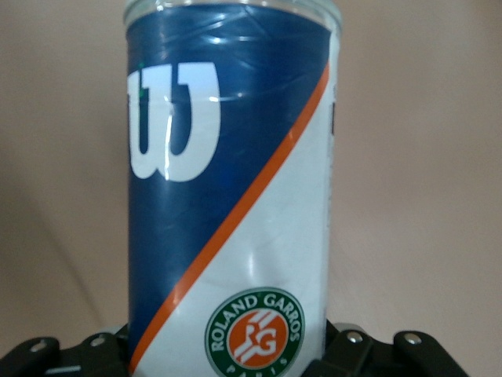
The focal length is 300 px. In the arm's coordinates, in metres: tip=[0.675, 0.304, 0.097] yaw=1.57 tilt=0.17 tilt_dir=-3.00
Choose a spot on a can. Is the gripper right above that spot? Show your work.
Can: at (232, 78)
Spot straight below the gripper: (242, 265)
Offset right in the image ≈ 0.008 m, after correcting for the viewing angle (in raw pixels, the point is left of the landing spot)
Offset up in the image ≈ 0.084 m
Image right, in the arm's axes = (cos(yaw), sin(yaw)) = (cos(1.57), sin(1.57)) = (0.001, 1.000)
Image up, in the arm's axes = (-sin(yaw), cos(yaw)) = (-1.000, 0.001)
Move = offset right · image right + offset up · image up = 0.008 · (0.001, 1.000) + 0.084 · (-1.000, 0.001) = (-0.084, 0.008) m
Goal = tip + move = (0.675, 0.304) + (-0.084, 0.008) = (0.591, 0.312) m
Distance to move = √((-0.084)² + 0.008²) = 0.084 m
Lined up (within 0.02 m)? 0.084 ≥ 0.02, so no
